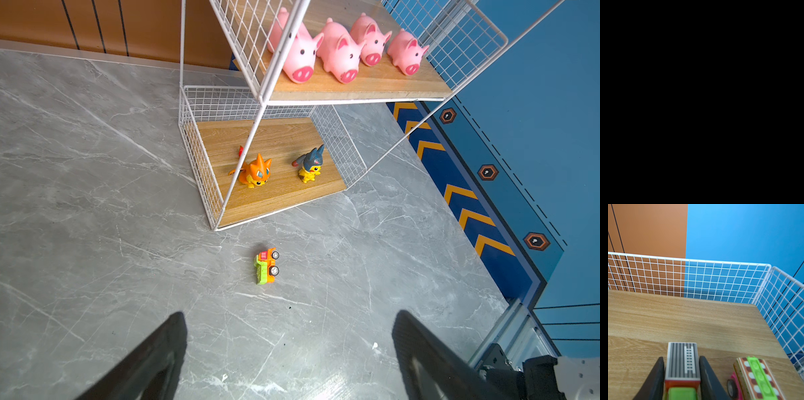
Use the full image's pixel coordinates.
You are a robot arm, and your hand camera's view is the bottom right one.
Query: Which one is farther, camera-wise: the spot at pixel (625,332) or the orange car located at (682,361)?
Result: The spot at pixel (625,332).
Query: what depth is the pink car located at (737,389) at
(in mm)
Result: 102 mm.
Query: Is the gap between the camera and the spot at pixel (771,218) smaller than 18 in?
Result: Yes.
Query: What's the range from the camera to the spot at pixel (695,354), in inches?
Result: 3.6 in.
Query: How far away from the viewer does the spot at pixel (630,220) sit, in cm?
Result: 25.7 cm.
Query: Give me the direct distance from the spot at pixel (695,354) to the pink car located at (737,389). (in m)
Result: 0.046 m.
